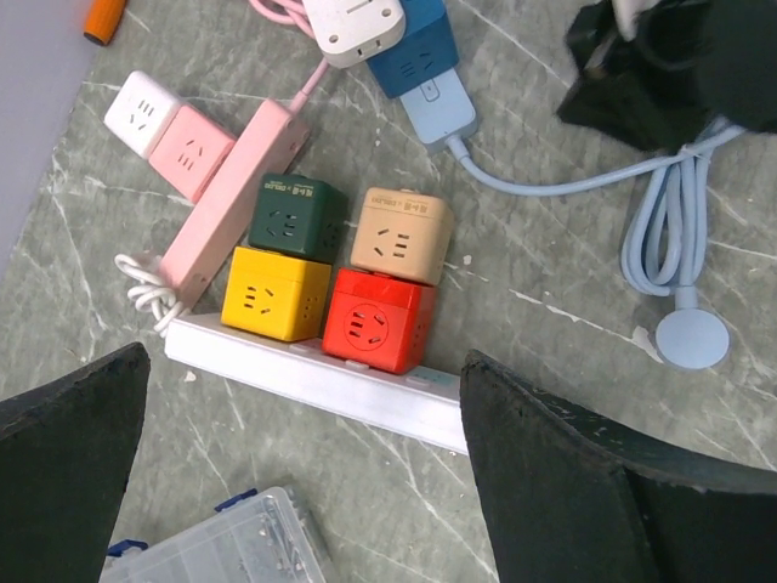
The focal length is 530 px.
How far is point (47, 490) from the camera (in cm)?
9.4
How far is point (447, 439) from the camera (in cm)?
30.8
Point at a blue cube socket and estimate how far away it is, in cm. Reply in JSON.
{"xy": [421, 57], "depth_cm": 36.1}
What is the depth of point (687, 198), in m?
0.323
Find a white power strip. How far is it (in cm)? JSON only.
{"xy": [407, 403], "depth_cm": 31.6}
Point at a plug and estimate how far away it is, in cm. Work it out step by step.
Pixel: (357, 24)
Endpoints: (315, 34), (402, 34)
Span in the image = 402 - 315 = 87 px
Real span ≈ 5.6 cm
Distance from the camera = focal length · real span / span in the image = 530 · 5.6 / 87 = 34.1 cm
